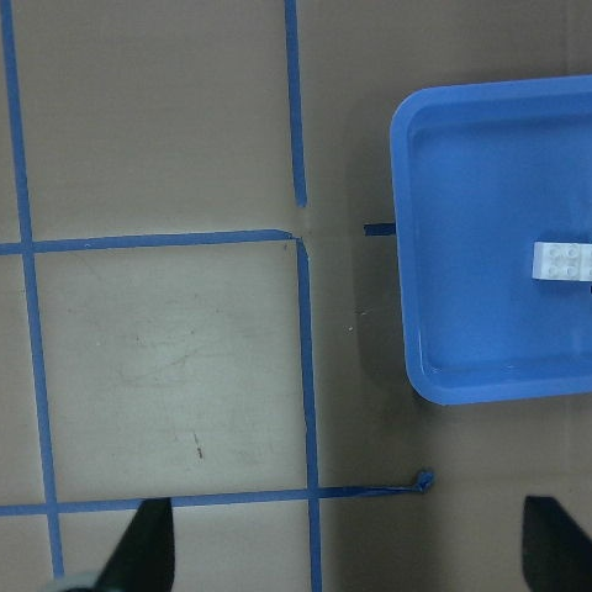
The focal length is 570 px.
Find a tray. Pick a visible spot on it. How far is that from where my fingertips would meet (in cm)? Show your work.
Where the fingertips would meet: at (350, 502), depth ≈ 16.0 cm
Tray: at (505, 165), depth ≈ 50.4 cm
Ahead = object depth - fingertip depth = 50.4 - 16.0 = 34.4 cm
Right of the fingertips ≈ 16.2 cm
Down from the fingertips ≈ -17.3 cm
Straight-line distance = sqrt(ahead^2 + right^2 + down^2) = sqrt(34.4^2 + 16.2^2 + (-17.3)^2) = 41.8 cm
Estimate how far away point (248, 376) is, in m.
0.517
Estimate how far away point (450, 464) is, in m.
0.529
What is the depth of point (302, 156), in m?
0.500
